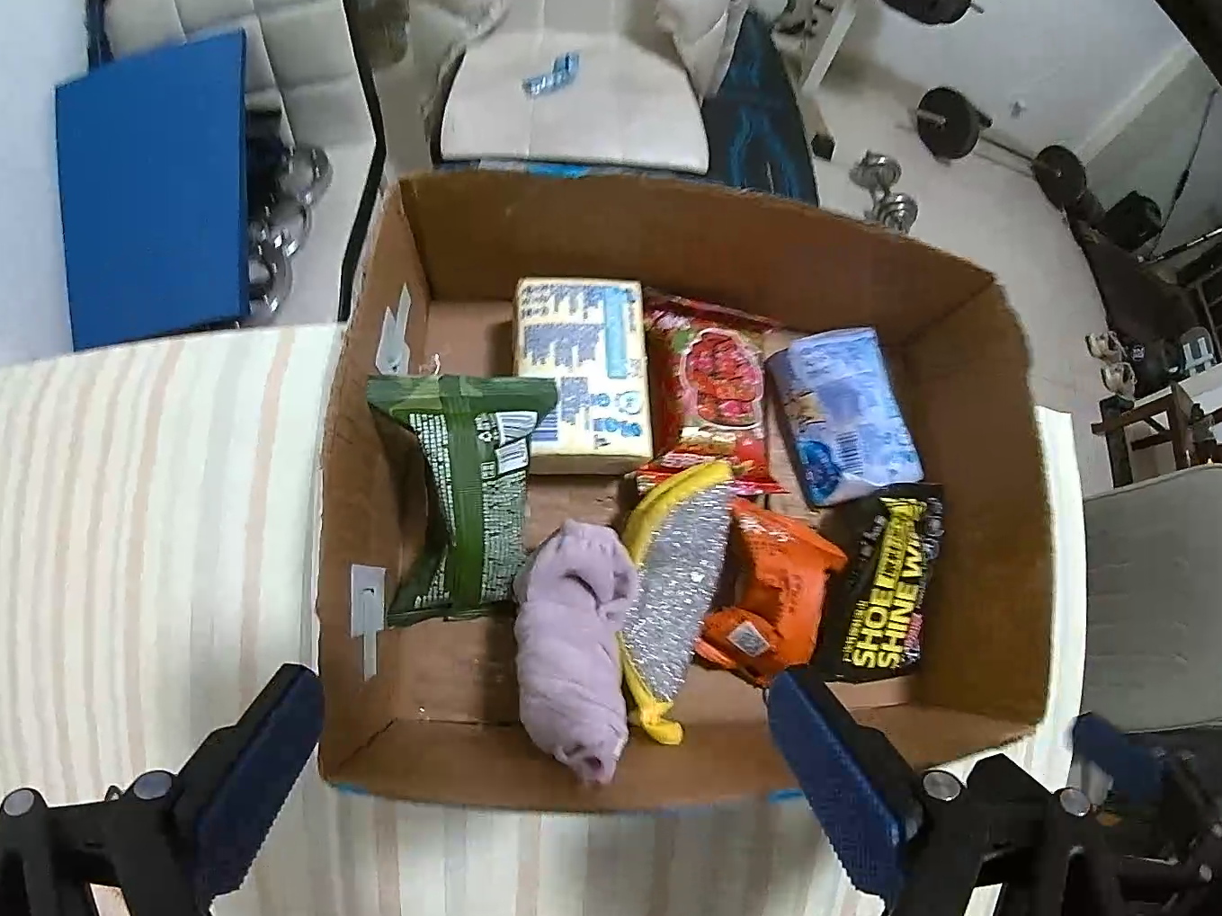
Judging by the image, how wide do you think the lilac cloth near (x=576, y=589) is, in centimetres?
4.3
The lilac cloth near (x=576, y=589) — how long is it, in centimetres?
10.3
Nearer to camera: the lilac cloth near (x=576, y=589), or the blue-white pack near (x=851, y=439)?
lilac cloth
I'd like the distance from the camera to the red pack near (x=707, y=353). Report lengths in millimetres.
290
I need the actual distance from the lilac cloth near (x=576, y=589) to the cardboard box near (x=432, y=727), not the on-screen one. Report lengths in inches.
4.3
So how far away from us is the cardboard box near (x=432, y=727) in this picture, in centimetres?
26.2
